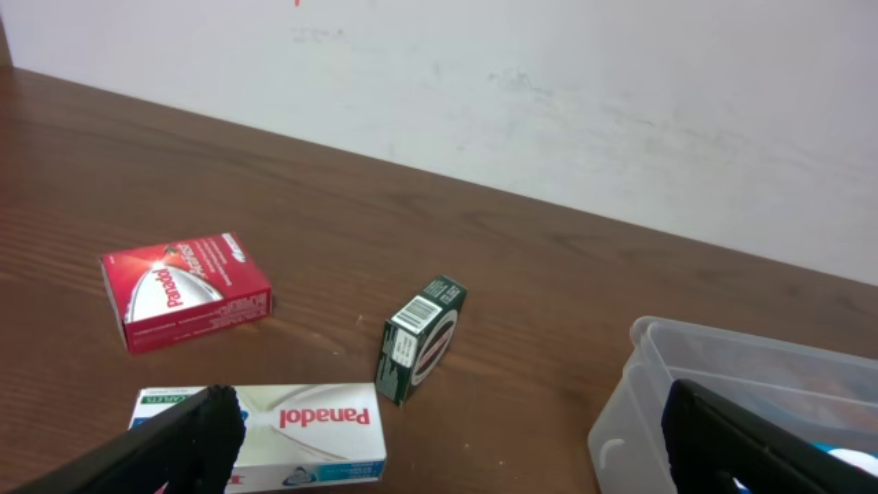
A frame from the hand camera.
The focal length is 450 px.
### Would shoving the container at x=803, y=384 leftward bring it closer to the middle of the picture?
yes

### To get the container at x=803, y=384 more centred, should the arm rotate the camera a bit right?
yes

